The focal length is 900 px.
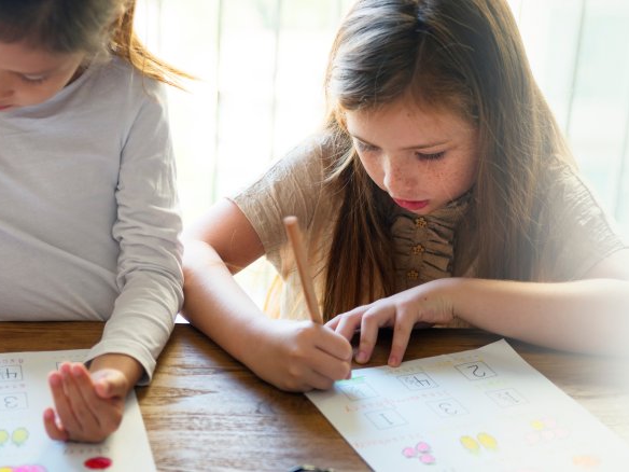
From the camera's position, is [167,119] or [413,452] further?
[167,119]

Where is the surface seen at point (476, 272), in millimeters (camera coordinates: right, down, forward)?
(211, 47, 1163)

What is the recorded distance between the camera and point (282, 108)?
1.76 metres

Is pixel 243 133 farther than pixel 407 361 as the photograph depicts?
Yes

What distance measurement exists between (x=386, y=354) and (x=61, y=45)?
0.43 m

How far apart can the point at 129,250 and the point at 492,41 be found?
46cm

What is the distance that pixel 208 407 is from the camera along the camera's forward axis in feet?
2.58

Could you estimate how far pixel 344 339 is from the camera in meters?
0.83

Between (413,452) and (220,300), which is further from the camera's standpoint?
(220,300)

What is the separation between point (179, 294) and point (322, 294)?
0.32m

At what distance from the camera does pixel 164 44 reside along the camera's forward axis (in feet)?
5.54

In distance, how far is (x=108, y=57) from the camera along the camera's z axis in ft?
3.02

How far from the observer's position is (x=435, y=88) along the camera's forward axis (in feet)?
3.19

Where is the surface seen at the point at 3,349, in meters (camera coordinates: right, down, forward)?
(-0.29, 0.11, 0.86)

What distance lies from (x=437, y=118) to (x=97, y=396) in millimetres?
476

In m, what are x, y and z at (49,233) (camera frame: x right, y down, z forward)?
(-0.28, 0.00, 0.96)

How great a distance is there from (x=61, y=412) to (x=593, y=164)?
149cm

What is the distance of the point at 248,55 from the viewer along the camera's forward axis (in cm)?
172

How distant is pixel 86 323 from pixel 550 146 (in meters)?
0.61

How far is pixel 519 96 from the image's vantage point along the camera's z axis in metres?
1.04

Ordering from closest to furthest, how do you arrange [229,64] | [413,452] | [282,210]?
[413,452] → [282,210] → [229,64]

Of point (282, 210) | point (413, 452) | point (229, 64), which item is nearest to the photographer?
point (413, 452)

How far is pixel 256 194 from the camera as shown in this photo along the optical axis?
115 cm
